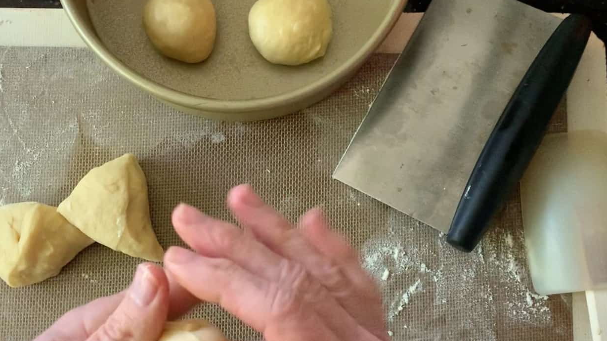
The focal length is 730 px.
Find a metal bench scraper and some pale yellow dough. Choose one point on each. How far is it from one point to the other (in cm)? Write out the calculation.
Metal bench scraper: pixel (462, 109), depth ≈ 45.8 cm
Pale yellow dough: pixel (30, 242), depth ≈ 42.6 cm
Gap in the image plane ≈ 27.4 cm
Depth gap = 45.8 - 42.6 = 3.2 cm
Distance = √(gap in the image plane² + depth gap²) = √(27.4² + 3.2²) = 27.6 cm
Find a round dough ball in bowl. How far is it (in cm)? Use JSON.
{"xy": [291, 23], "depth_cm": 42.5}
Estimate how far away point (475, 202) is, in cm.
41.8
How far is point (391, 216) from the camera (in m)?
0.459
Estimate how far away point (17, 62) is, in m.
0.470
